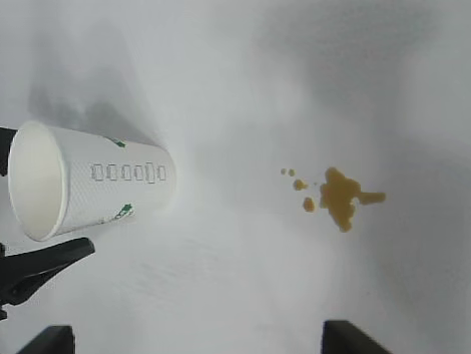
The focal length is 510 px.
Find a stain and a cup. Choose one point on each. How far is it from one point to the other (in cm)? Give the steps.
Stain: at (339, 193), depth: about 30.8 cm
Cup: at (74, 180), depth: about 32.4 cm
Difference across the image: about 16.2 cm
Depth difference = 32.4 - 30.8 = 1.6 cm
Straight-line distance = sqrt(difference across the image^2 + depth difference^2) = sqrt(16.2^2 + 1.6^2) = 16.3 cm
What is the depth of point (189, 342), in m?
0.406
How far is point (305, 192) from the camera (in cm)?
32.5
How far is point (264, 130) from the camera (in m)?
0.345
